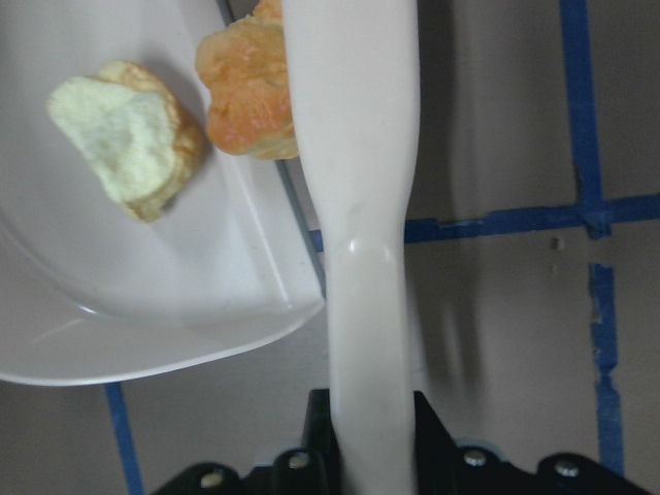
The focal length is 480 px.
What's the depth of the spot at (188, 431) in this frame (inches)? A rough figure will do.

about 10 in

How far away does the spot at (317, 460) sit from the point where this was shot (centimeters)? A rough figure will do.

about 11 cm

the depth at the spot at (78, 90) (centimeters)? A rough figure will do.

about 22 cm

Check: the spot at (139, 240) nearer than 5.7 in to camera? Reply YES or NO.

NO

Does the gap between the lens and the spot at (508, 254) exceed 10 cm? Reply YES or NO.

YES

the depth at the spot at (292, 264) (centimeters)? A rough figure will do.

about 23 cm

